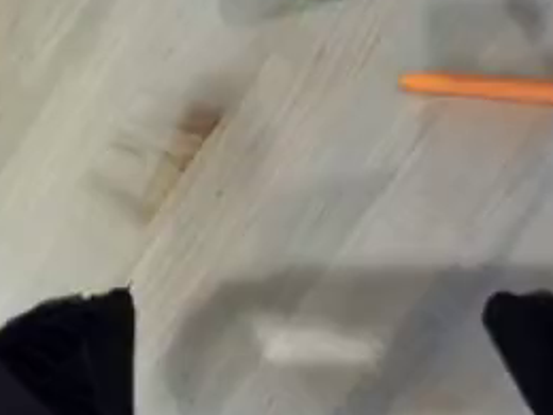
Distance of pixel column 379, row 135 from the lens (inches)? Depth: 16.3 inches.
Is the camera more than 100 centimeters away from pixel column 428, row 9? No.
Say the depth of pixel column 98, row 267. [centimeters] Close to 41.8 centimeters.
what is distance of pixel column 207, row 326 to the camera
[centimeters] The camera is 40.7 centimeters from pixel column 207, row 326.
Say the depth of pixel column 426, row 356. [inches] Pixel column 426, row 356 sits about 15.6 inches away.
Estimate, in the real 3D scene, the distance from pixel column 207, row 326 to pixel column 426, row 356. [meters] ~0.109 meters
